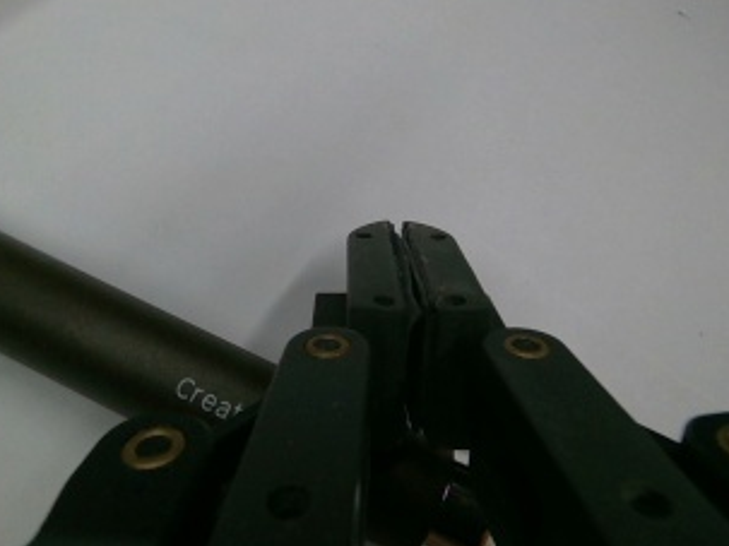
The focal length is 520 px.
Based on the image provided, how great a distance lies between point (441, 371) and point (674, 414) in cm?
6.7

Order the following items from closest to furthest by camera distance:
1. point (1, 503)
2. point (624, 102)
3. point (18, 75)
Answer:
point (1, 503) → point (18, 75) → point (624, 102)

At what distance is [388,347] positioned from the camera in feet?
0.256

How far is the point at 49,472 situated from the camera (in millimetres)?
90

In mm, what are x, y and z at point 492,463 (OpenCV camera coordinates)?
(17, 25, 70)

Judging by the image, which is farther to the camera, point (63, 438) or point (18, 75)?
point (18, 75)

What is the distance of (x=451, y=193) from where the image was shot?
127 millimetres

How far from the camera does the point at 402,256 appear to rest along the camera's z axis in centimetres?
9.6

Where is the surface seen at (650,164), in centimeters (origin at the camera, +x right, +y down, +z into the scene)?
(7.8, -2.9, 14.2)

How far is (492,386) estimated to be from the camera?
0.070 meters

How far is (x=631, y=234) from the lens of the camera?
131 mm

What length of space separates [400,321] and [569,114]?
0.099 m

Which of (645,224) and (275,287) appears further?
(645,224)

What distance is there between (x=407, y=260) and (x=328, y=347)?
0.030m

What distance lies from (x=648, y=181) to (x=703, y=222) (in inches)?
0.68

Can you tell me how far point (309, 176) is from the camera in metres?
0.123

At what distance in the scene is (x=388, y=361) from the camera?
78mm
